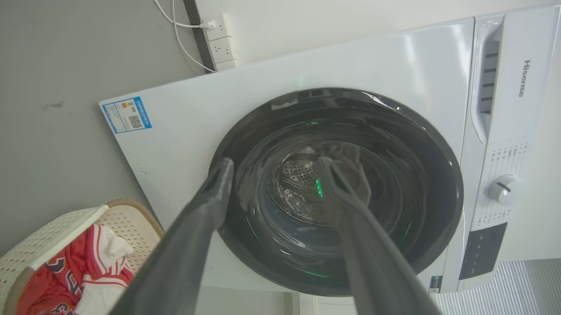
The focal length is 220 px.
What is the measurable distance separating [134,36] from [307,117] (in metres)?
0.631

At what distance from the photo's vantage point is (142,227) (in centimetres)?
45.2

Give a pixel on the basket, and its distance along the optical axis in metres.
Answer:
(44,232), 0.331 metres

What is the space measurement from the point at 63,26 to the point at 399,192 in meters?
0.807

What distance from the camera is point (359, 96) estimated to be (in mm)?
343

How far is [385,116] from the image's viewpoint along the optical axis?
13.57 inches

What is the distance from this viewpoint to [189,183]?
0.518m

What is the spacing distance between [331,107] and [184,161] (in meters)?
0.350

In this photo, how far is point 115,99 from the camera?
18.91 inches

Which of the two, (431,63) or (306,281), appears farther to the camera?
(306,281)

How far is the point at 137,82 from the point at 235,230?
51.8cm

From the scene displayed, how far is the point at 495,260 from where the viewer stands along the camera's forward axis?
47.8cm

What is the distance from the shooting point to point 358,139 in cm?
38.9

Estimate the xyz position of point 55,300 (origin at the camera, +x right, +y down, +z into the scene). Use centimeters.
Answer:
(-37.9, 25.6, 33.4)

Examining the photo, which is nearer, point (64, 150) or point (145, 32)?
point (64, 150)

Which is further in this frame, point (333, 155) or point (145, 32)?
point (145, 32)

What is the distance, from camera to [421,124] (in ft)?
1.106

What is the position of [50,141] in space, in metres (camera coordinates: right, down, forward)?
(-0.455, -0.018, 0.405)
